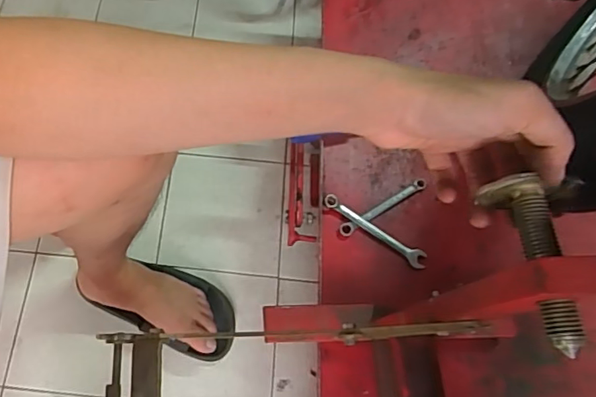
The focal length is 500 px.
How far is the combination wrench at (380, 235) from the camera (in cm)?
65.4
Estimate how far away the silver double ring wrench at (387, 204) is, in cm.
66.7
